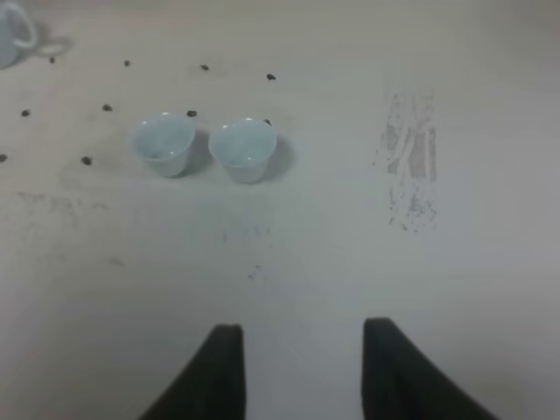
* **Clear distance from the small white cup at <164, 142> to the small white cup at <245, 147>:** 14 mm
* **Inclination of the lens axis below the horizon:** 52 degrees
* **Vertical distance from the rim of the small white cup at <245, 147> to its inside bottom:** 31 mm
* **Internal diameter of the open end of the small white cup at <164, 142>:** 46 mm
